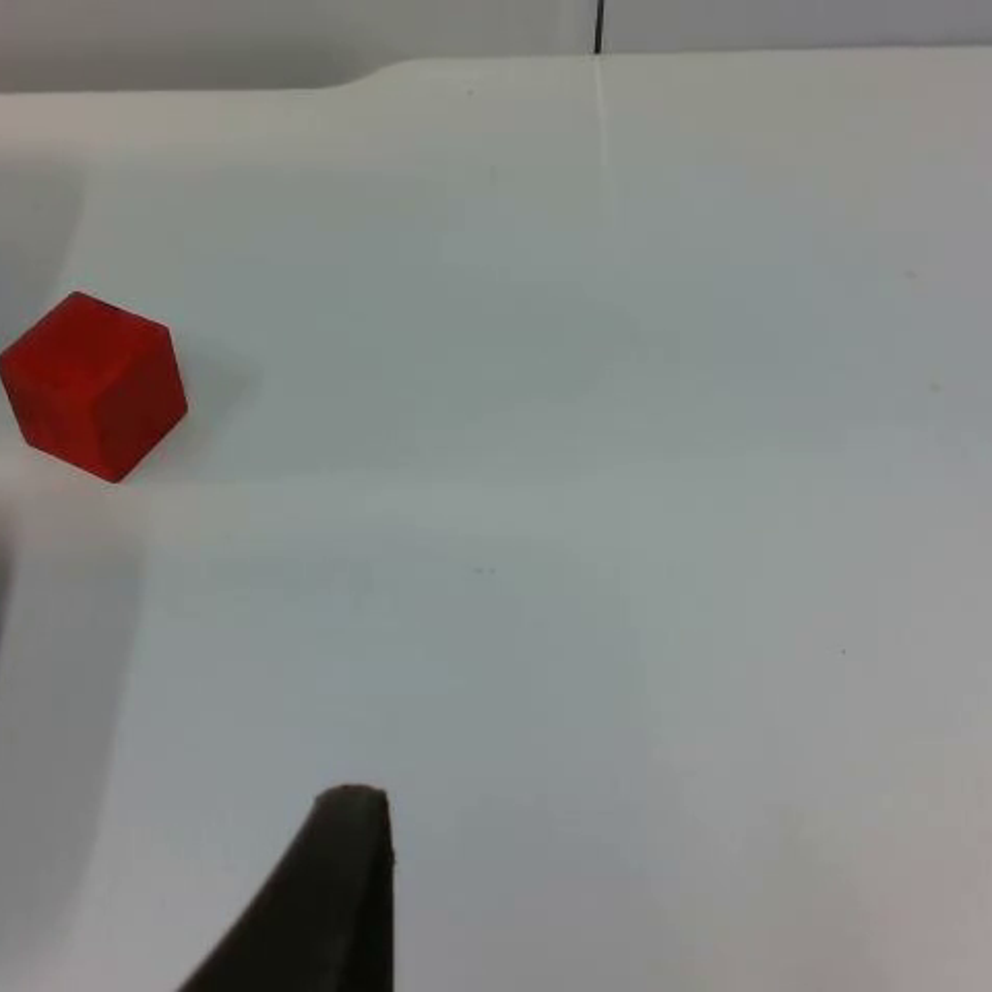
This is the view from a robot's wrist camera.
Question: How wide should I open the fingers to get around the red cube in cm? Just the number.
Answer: 7.5

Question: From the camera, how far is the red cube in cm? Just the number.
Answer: 49.4

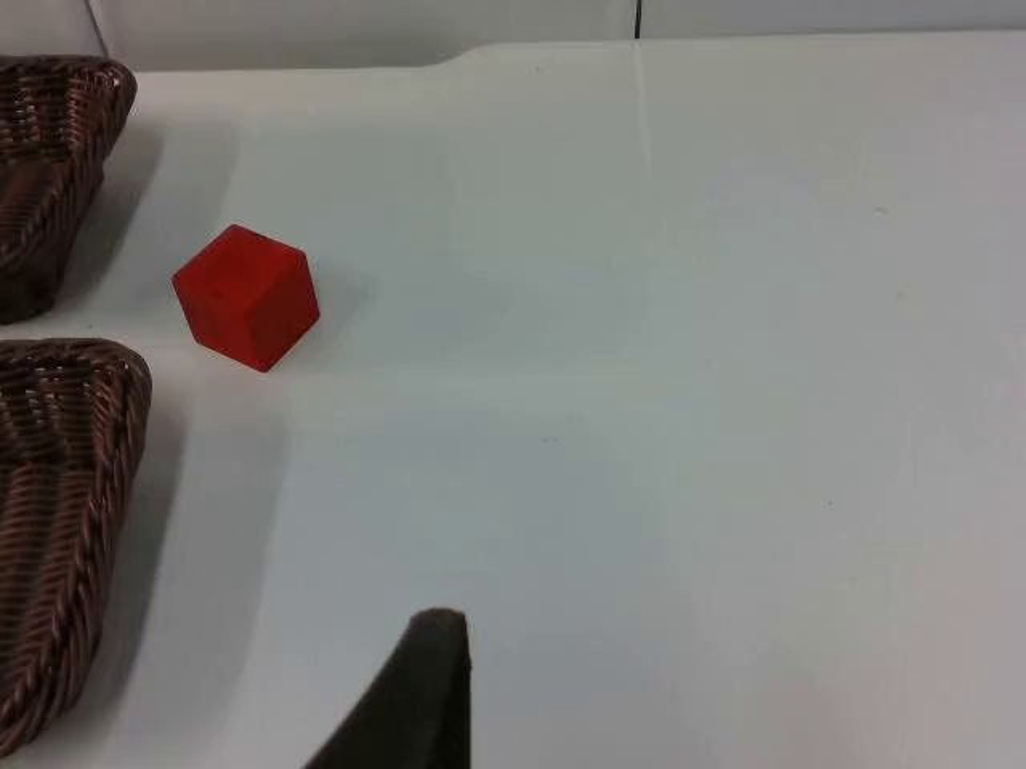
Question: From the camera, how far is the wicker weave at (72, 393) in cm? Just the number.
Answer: 45.6

